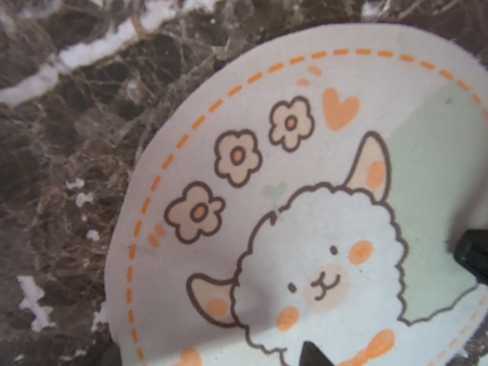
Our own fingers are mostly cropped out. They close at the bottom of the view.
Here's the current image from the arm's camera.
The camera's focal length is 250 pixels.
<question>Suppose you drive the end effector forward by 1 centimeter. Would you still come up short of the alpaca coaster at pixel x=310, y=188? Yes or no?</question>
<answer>yes</answer>
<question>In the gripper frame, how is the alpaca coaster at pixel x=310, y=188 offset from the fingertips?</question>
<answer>right: 38 millimeters, then up: 52 millimeters, then forward: 28 millimeters</answer>
